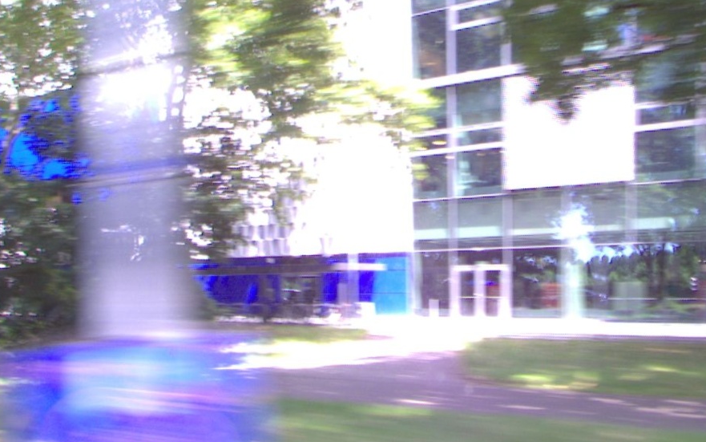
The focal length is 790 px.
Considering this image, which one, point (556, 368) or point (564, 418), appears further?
point (556, 368)

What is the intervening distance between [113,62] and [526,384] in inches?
506

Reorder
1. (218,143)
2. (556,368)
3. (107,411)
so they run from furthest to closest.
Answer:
1. (218,143)
2. (556,368)
3. (107,411)

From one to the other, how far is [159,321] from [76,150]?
2327 centimetres

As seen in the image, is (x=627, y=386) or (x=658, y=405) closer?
(x=658, y=405)

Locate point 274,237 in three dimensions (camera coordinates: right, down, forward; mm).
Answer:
(-3966, 866, 41064)

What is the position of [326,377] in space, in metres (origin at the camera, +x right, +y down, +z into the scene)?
(-0.51, 3.01, 15.63)

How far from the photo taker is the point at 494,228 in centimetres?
4776

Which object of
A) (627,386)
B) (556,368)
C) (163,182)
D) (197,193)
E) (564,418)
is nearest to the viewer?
(163,182)

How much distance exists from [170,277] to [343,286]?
1118 inches

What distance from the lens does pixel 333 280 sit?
1522 inches

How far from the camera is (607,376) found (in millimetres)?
14842

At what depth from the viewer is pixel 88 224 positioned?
23.7 meters

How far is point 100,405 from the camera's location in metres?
2.51

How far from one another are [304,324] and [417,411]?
21.5m

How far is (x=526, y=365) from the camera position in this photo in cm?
1665

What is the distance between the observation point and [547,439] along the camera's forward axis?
7167mm

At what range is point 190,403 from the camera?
257 centimetres

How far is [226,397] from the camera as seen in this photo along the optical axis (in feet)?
8.53

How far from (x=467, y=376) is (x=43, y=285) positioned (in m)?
20.2

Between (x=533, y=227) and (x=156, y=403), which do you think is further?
(x=533, y=227)

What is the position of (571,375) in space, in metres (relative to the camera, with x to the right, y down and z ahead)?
(4.27, 2.89, 14.90)

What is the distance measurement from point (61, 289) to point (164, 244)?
3302 cm
